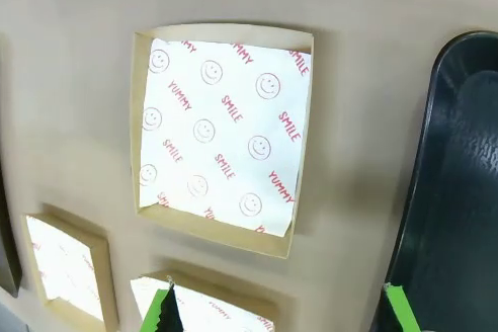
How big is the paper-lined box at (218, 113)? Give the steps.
Actual size ≈ 14.9 cm
Edge pixels: (208, 239), (226, 25)
Size in pixels = √((226 - 208)² + (239 - 25)²) = 215 px
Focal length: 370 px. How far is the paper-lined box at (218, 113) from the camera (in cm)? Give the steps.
Distance from the camera = focal length · actual size / size in pixels = 370 · 14.9 / 215 = 25.6 cm
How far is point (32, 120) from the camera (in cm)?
34.3
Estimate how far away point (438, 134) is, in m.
0.197
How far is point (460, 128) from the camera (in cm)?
19.9
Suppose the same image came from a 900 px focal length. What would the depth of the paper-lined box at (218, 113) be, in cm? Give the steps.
Distance from the camera = focal length · actual size / size in pixels = 900 · 14.9 / 215 = 62.4 cm
